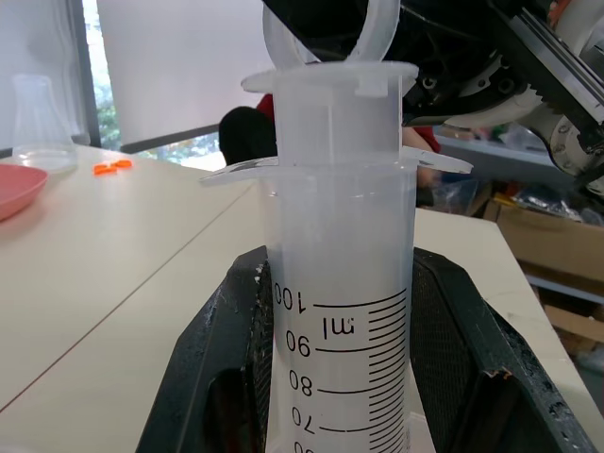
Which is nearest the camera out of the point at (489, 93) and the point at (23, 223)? the point at (489, 93)
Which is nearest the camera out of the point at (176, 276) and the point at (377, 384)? the point at (377, 384)
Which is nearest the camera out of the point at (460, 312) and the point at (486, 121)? the point at (460, 312)
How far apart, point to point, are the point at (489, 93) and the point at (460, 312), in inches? ~3.8 inches
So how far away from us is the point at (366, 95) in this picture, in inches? ~2.9 inches
